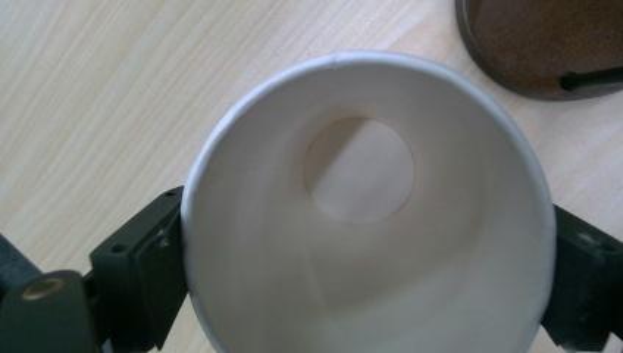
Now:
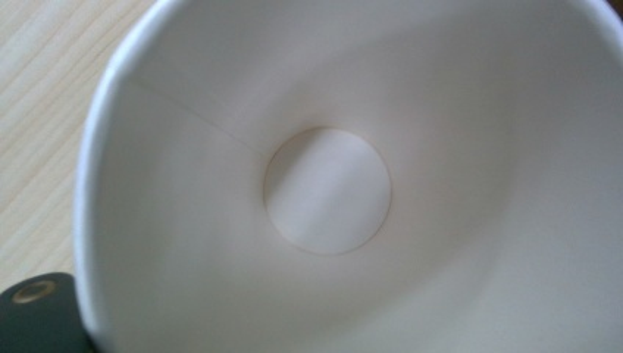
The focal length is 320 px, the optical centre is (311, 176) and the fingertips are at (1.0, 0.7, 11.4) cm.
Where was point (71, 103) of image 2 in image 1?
[156, 124]
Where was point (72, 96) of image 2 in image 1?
[157, 118]
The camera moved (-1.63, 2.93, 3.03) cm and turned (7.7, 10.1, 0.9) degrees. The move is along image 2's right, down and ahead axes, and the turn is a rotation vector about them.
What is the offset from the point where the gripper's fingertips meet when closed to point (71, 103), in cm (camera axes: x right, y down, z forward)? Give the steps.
In image 1: (156, 124)
Lens distortion: small
With the camera's turn undone = (156, 124) rotated by (-7.7, -10.1, -0.9) degrees = (81, 167)
Parallax in y = 167 - 103 = 64 px
Pixels from centre = 167 - 176 = -9 px
Depth = (focal length · move down - pixels from centre · move ahead) / parallax = (320 · 2.93 - (-9) · 3.03) / 64 = (937.6 - (-27.27)) / 64 = 964.87 / 64 = 15.1 cm
Right of the camera ≈ -11.5 cm
Down from the camera ≈ -3.5 cm
Offset = (right, down, depth) - fingertips = (-11.5, -3.5, 15.1) - (1.0, 0.7, 11.4) = (-12.5, -4.2, 3.7) cm
Between the fingers? no
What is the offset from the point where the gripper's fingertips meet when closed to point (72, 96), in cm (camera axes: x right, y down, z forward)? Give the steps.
In image 1: (157, 118)
Lens distortion: small
With the camera's turn undone = (157, 118) rotated by (-7.7, -10.1, -0.9) degrees = (83, 161)
Parallax in y = 161 - 96 = 65 px
Pixels from centre = 161 - 176 = -15 px
Depth = (focal length · move down - pixels from centre · move ahead) / parallax = (320 · 2.93 - (-15) · 3.03) / 65 = (937.6 - (-45.45)) / 65 = 983.05 / 65 = 15.1 cm
Right of the camera = (x - centre x) · depth / focal length = (72 - 311) · 15.1 / 320 = -11.3 cm
Down from the camera = (y - centre y) · depth / focal length = (96 - 176) · 15.1 / 320 = -3.8 cm
Offset = (right, down, depth) - fingertips = (-11.3, -3.8, 15.1) - (1.0, 0.7, 11.4) = (-12.3, -4.5, 3.7) cm
Between the fingers? no
